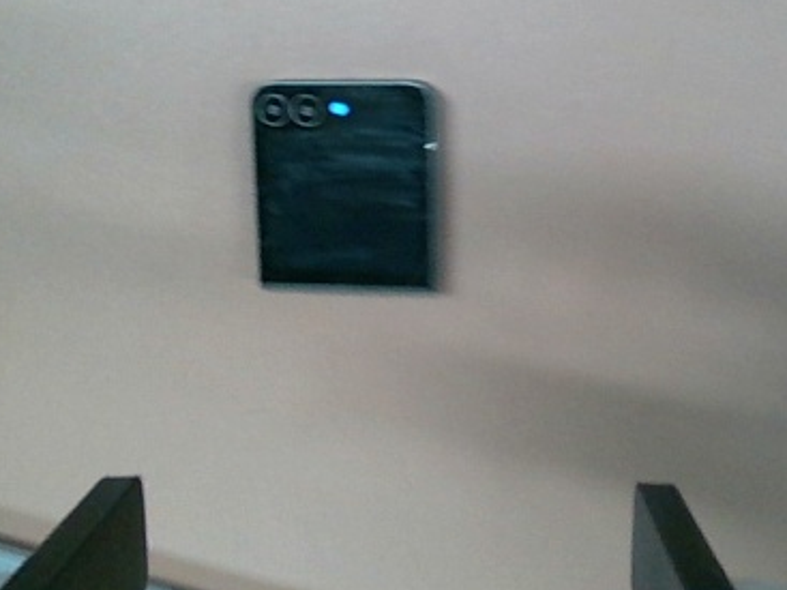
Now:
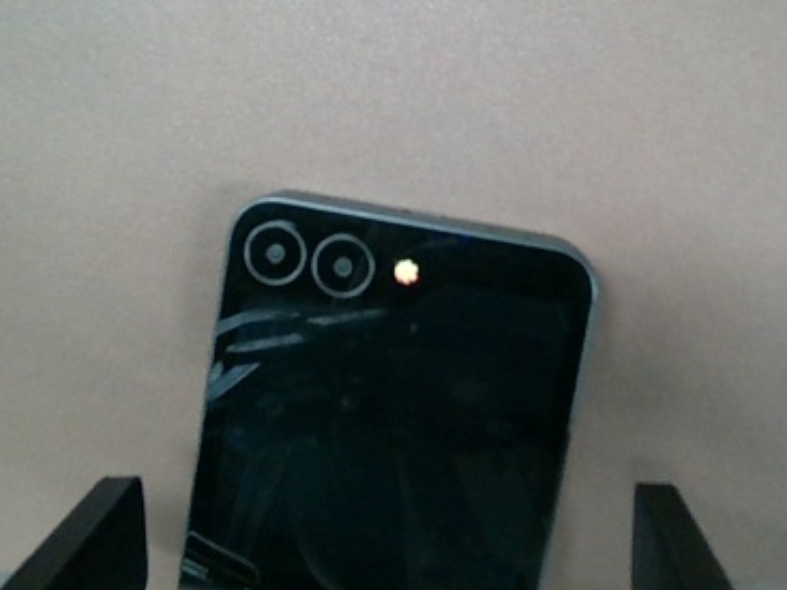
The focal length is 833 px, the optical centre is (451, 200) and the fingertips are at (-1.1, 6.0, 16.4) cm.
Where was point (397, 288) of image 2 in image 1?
[336, 117]
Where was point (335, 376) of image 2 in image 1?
[315, 167]
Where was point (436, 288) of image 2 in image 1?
[354, 114]
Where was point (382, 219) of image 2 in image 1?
[323, 84]
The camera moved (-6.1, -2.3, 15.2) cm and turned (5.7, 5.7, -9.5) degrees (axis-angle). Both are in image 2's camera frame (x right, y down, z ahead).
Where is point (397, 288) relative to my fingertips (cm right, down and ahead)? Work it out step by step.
Match in image 1: (336, 117)
Lens distortion: small
With the camera's turn undone = (336, 117) rotated by (-5.7, -5.7, 9.5) degrees = (260, 174)
Disparity in x = 260 - 397 = -137 px
Pixels from centre = 260 - 451 = -191 px
Depth = (focal length * move right - pixels from centre * move ahead) / disparity = (833 * (-6.1) - (-191) * 15.2) / (-137) = (-5081.3 - (-2903.2)) / (-137) = -2178.1 / (-137) = 15.9 cm
Right of the camera = (x - centre x) * depth / focal length = (397 - 451) * 15.9 / 833 = -1.0 cm
Down from the camera = (y - centre y) * depth / focal length = (288 - 200) * 15.9 / 833 = 1.7 cm
Offset = (right, down, depth) - fingertips = (-1.0, 1.7, 15.9) - (-1.1, 6.0, 16.4) = (0.1, -4.3, -0.5) cm
Is that point where the fingertips would close? no
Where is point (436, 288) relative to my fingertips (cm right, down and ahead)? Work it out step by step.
Match in image 1: (354, 114)
Lens distortion: small
With the camera's turn undone = (354, 114) rotated by (-5.7, -5.7, 9.5) degrees = (279, 174)
Disparity in x = 279 - 436 = -157 px
Pixels from centre = 279 - 451 = -172 px
Depth = (focal length * move right - pixels from centre * move ahead) / disparity = (833 * (-6.1) - (-172) * 15.2) / (-157) = (-5081.3 - (-2614.4)) / (-157) = -2466.9 / (-157) = 15.7 cm
Right of the camera = (x - centre x) * depth / focal length = (436 - 451) * 15.7 / 833 = -0.3 cm
Down from the camera = (y - centre y) * depth / focal length = (288 - 200) * 15.7 / 833 = 1.7 cm
Offset = (right, down, depth) - fingertips = (-0.3, 1.7, 15.7) - (-1.1, 6.0, 16.4) = (0.8, -4.3, -0.7) cm
Is that point where the fingertips would close? no
